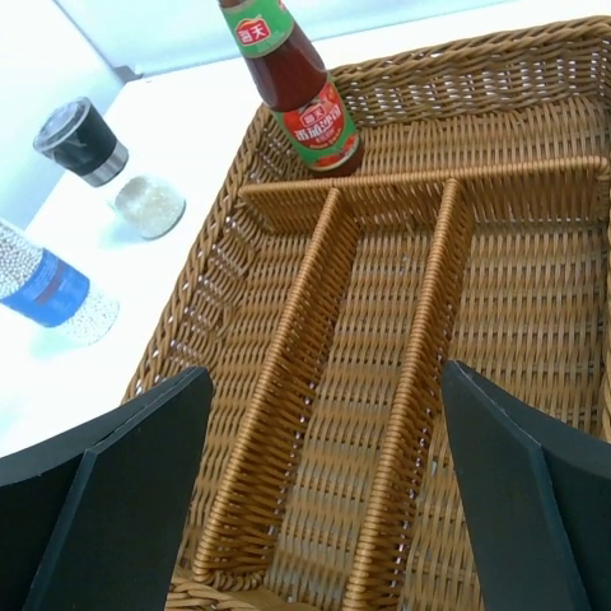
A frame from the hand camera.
[request] how far is the sauce bottle off the gripper centerline, left or right?
a) left by 2.5 cm b) right by 2.5 cm
[reply] a
[request] if the hand moves 40 cm straight ahead, does it still fall short of the wicker tray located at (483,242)
a) No b) Yes
[reply] a
[request] Moving forward 20 cm along where it's aimed, does the hand stay short of the sauce bottle?
a) No b) Yes
[reply] b
[request] how far is the wicker tray off the gripper centerline, left or right?
a) left by 10.0 cm b) right by 10.0 cm
[reply] b
